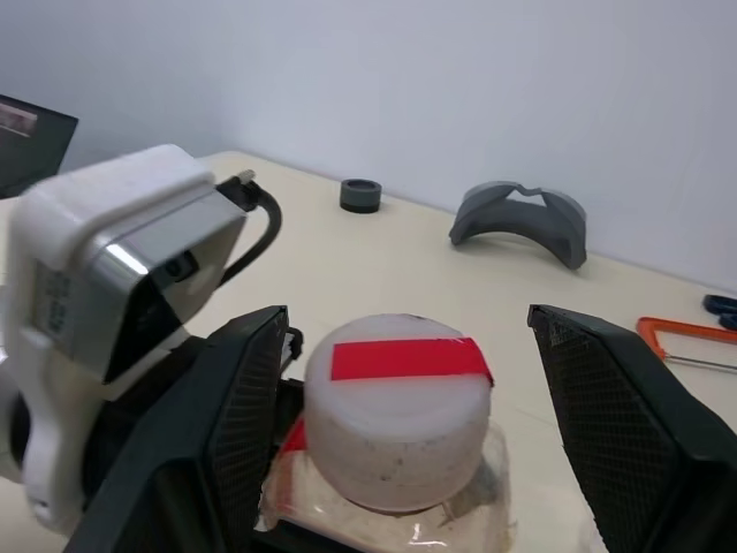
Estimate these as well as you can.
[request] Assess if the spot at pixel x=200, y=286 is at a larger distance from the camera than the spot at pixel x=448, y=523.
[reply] Yes.
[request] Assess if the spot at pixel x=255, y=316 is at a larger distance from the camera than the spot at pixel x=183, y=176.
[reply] No.
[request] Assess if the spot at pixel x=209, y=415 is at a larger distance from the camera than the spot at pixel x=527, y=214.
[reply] No.
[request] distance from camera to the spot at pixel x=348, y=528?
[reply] 9.6 cm.
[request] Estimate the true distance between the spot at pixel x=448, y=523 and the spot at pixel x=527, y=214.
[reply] 53.6 cm.
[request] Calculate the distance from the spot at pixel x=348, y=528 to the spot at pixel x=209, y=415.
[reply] 5.1 cm.
